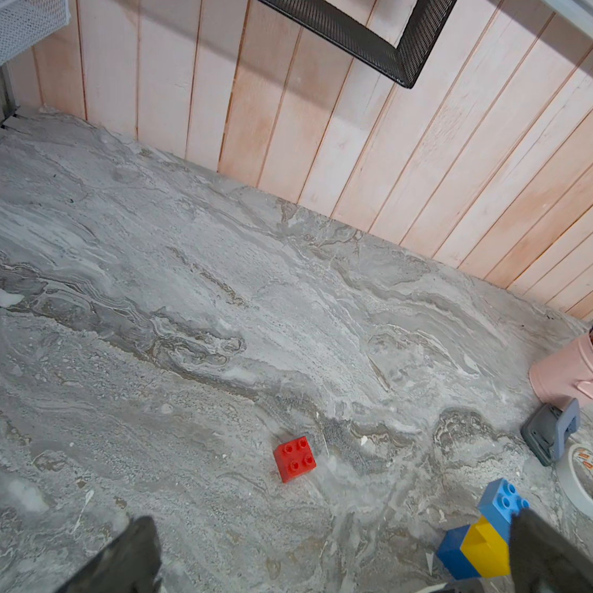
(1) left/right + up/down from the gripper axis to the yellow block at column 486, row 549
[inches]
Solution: Right by 5.5in and down by 9.0in
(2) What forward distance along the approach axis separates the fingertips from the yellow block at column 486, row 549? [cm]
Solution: 13.9cm
